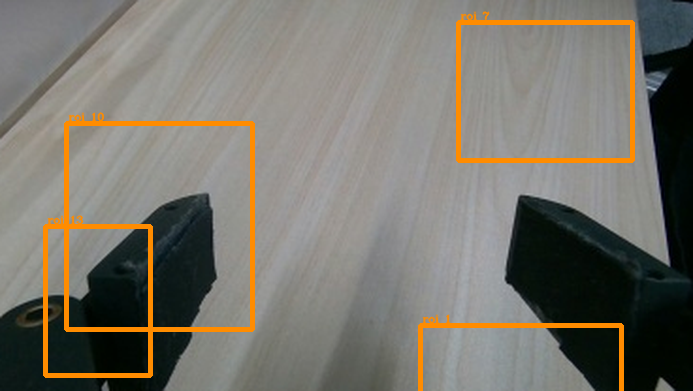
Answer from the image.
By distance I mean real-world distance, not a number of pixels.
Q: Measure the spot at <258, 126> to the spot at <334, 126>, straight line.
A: I'd say 33 millimeters.
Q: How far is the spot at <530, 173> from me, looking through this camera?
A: 185 millimeters or so.
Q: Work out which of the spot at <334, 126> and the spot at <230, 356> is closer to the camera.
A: The spot at <230, 356>, by the look of it.
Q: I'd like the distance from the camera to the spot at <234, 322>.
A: Estimated at 131 millimeters.
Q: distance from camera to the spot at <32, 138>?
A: Roughly 151 millimeters from the viewpoint.
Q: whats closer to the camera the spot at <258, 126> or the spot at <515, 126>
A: Looks like the spot at <258, 126>.
